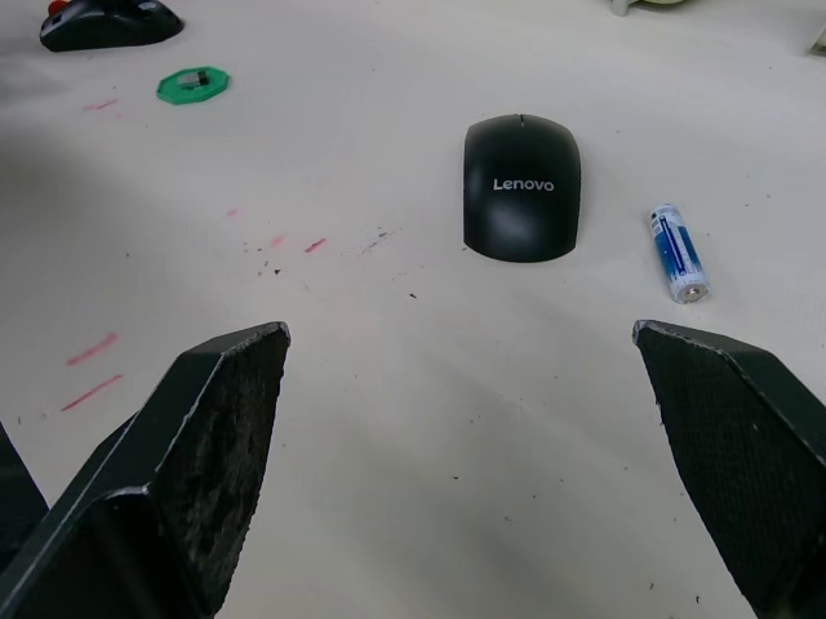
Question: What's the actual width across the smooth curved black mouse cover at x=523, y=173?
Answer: About 2.1 inches across.

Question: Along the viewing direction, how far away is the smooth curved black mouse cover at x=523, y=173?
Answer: The depth is 8.7 inches.

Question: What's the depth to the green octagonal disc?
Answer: 13.5 inches, roughly.

